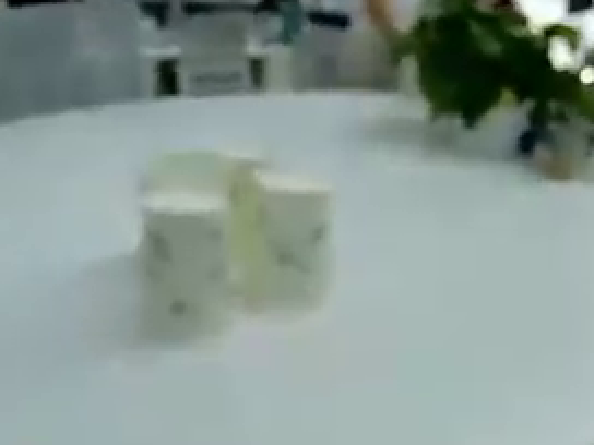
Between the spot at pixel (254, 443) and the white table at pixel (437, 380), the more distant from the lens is the white table at pixel (437, 380).
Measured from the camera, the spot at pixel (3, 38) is 0.823 m away.
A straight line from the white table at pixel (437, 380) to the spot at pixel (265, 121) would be 0.717 m long.
